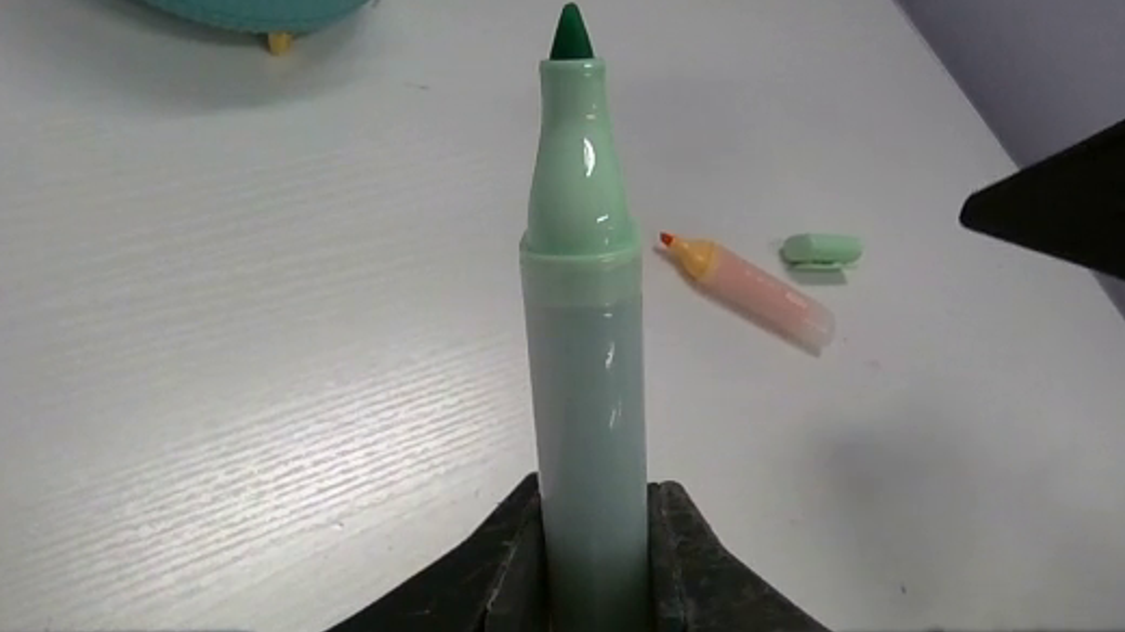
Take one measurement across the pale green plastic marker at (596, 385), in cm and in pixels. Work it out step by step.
Real size ≈ 1.4 cm
Edge pixels: (533, 387), (644, 384)
Size in the image = √((644 - 533)² + (387 - 384)²) = 111 px
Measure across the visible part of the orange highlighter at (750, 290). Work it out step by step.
Real size ≈ 10.2 cm
Edge pixels: (659, 236), (831, 338)
Size in the image = √((831 - 659)² + (338 - 236)²) = 200 px
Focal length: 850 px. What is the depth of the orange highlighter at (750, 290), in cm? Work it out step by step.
Depth = focal length × real size / size in the image = 850 × 10.2 / 200 = 43.4 cm
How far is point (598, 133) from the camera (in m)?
0.097
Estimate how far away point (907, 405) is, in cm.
45.9
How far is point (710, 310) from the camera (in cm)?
41.5
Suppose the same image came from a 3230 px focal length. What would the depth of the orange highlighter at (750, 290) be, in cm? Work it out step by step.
Depth = focal length × real size / size in the image = 3230 × 10.2 / 200 = 164.7 cm
